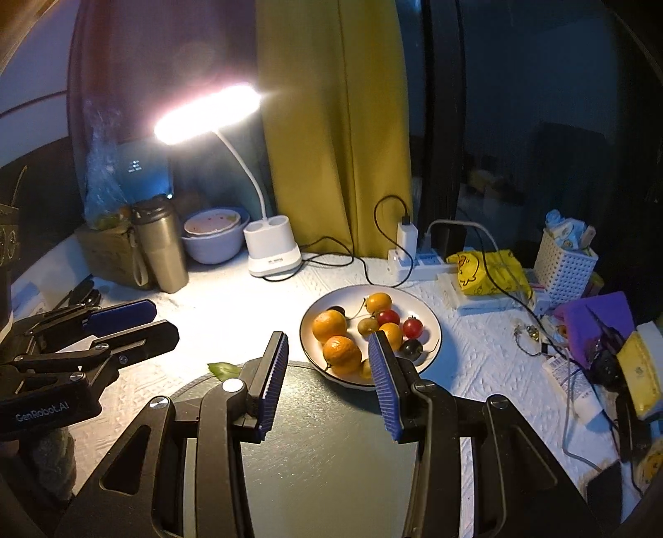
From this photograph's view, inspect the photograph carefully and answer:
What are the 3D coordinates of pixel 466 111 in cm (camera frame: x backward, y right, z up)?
(-35.5, 25.6, 29.7)

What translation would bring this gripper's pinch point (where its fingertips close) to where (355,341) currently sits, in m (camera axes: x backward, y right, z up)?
(-0.188, 0.033, -0.054)

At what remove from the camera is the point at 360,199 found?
0.438 m

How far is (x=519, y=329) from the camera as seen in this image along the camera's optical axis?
0.299 metres

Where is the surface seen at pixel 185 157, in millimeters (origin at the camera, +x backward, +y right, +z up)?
(-476, -326, 258)

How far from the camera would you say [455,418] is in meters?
0.060

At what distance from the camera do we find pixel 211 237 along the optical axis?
16.60 inches

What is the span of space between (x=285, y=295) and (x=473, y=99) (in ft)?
1.648

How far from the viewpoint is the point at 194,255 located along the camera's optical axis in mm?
453

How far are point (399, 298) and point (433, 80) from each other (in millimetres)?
390

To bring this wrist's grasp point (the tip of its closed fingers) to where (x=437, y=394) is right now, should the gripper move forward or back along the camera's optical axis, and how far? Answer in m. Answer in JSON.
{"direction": "back", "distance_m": 0.058}

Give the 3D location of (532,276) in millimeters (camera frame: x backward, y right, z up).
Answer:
(-371, 387, -11)

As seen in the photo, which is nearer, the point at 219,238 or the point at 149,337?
the point at 149,337

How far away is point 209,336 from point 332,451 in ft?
0.760

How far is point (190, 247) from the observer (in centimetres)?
43.0

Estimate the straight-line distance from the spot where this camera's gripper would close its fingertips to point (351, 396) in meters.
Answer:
0.160

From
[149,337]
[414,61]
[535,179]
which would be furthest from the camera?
[535,179]

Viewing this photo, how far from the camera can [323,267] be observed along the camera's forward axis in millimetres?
479

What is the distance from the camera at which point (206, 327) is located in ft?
1.124

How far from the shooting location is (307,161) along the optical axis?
0.403 meters

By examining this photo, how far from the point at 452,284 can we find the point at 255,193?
0.384 meters

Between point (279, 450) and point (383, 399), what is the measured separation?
0.183 m

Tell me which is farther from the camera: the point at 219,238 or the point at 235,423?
the point at 219,238

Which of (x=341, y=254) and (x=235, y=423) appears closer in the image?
(x=235, y=423)

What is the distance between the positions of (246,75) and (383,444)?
1.902 ft

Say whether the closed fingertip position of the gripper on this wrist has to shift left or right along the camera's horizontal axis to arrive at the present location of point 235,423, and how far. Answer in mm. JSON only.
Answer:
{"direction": "left", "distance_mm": 29}

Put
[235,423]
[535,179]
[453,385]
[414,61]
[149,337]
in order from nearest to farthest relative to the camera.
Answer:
1. [235,423]
2. [149,337]
3. [453,385]
4. [414,61]
5. [535,179]
